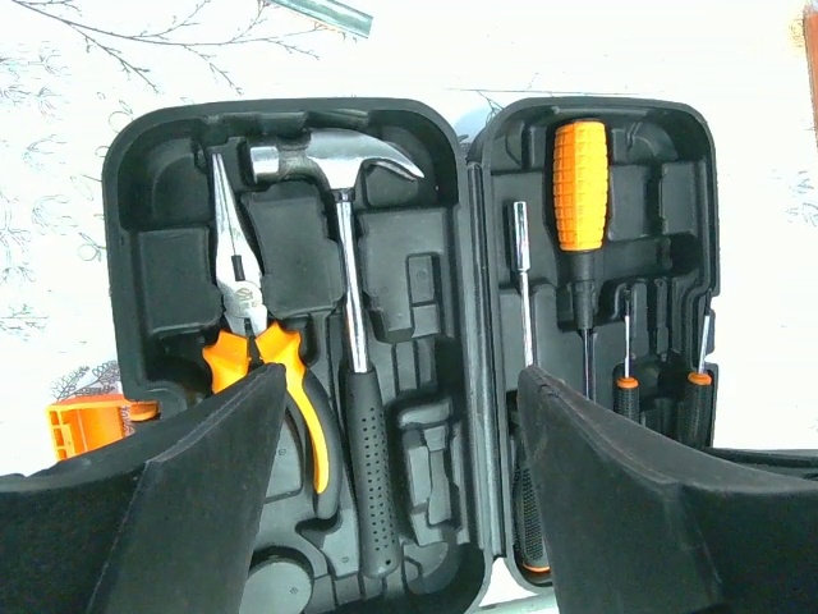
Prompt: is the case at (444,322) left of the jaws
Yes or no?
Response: no

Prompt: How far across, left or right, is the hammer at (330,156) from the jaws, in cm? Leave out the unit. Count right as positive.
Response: -2.9

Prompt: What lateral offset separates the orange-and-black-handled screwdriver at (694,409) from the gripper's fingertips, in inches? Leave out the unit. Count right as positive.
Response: 6.7

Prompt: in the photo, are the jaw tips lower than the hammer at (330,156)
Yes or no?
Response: yes

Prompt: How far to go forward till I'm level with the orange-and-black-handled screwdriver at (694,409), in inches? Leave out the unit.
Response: 2.4

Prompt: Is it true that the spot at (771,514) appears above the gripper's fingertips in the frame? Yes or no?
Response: no

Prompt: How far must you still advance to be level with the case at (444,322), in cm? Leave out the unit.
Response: 6.3

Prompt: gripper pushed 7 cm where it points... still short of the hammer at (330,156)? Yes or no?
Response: yes

